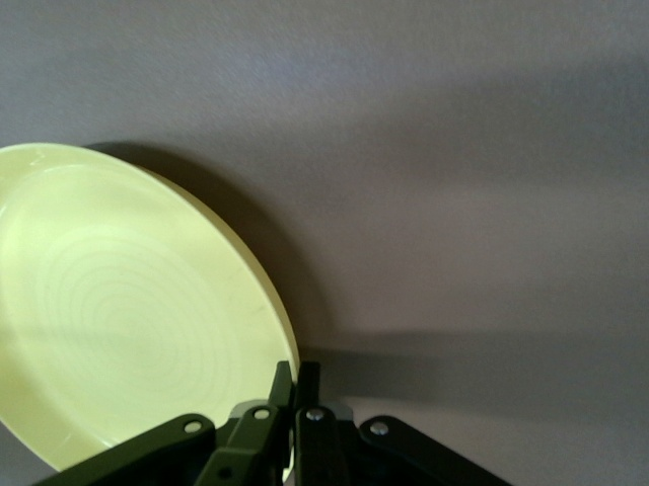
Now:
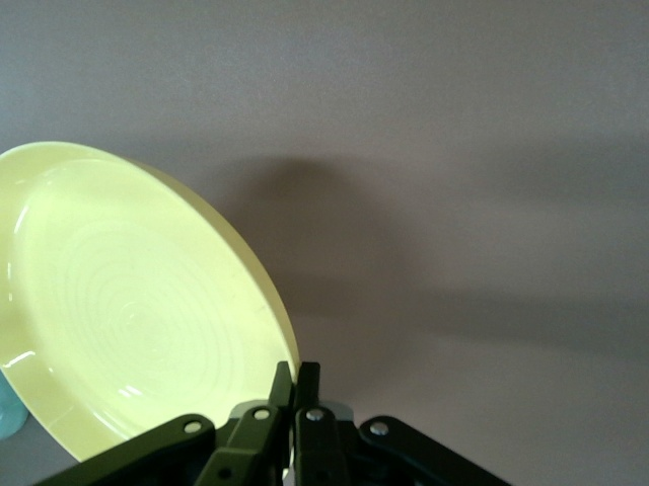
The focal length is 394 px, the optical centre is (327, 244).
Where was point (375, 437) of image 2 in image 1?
on the gripper
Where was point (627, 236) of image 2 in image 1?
[437, 156]
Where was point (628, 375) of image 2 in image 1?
[495, 385]
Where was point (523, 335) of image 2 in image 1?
[332, 339]
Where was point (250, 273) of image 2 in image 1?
moved
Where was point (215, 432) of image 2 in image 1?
on the gripper
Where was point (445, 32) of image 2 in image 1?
out of view
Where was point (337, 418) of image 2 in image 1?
on the gripper
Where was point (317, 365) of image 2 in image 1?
on the gripper
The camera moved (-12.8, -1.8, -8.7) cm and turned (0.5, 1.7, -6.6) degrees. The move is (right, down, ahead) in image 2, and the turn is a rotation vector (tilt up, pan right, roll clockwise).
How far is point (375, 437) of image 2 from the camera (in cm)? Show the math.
In image 1: it moves with the camera, so can't triangulate
Depth by eye ≈ 10.6 cm
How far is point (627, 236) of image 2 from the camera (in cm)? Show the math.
In image 1: (437, 156)
Lens distortion: small
With the camera's turn undone = (437, 156) rotated by (-0.5, -1.7, 6.6) degrees = (433, 173)
Disparity in x = 433 − 627 = -194 px
Pixels from centre = 433 − 327 = 106 px
Depth = (focal length × move right − pixels from centre × move ahead) / disparity = (394 × (-12.8) − 106 × (-8.7)) / (-194) = (-5043.2 − (-922.2)) / (-194) = -4121 / (-194) = 21.2 cm
